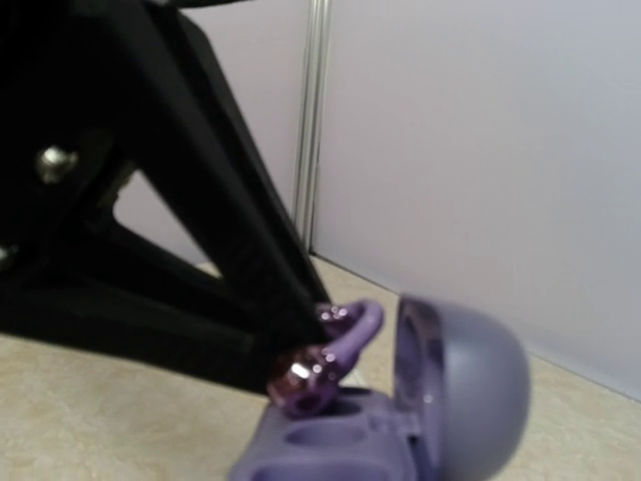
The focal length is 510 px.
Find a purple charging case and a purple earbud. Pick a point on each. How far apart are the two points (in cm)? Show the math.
Purple charging case: at (399, 445), depth ≈ 7.5 cm
Purple earbud: at (307, 373), depth ≈ 9.3 cm
Offset across the image ≈ 1.6 cm
Depth offset = 9.3 - 7.5 = 1.8 cm
Distance = sqrt(offset across the image^2 + depth offset^2) = sqrt(1.6^2 + 1.8^2) = 2.4 cm
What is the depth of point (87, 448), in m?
0.378
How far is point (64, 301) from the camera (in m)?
0.091
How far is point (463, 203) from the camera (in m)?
0.732
